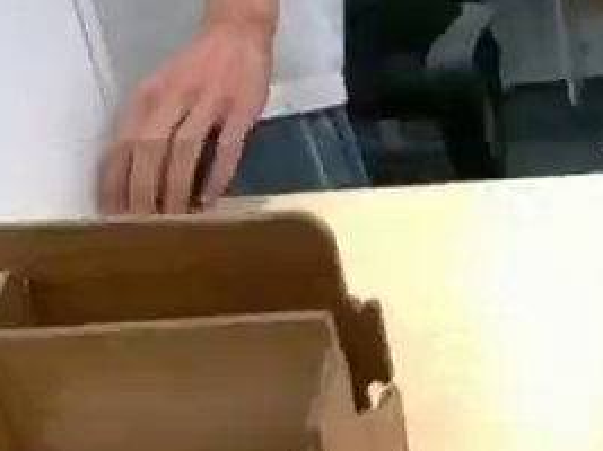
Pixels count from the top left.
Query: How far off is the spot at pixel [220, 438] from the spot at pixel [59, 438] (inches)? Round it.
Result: 2 inches.
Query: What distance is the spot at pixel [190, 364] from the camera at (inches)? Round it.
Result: 9 inches.
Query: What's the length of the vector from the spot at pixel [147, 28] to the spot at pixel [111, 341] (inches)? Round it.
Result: 20 inches.
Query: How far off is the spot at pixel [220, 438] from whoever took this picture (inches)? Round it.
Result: 10 inches.
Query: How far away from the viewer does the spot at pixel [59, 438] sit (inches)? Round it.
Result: 10 inches.
